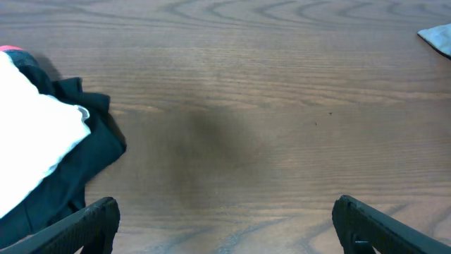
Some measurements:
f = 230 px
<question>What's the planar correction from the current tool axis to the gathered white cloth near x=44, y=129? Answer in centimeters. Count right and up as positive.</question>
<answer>(-20.5, -4.2)</answer>
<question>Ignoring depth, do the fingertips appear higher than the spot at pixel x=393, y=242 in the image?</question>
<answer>yes</answer>
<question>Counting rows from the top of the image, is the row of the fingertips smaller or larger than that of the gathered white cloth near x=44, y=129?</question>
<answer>larger</answer>
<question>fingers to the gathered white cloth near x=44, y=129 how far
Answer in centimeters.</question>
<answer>26.2</answer>
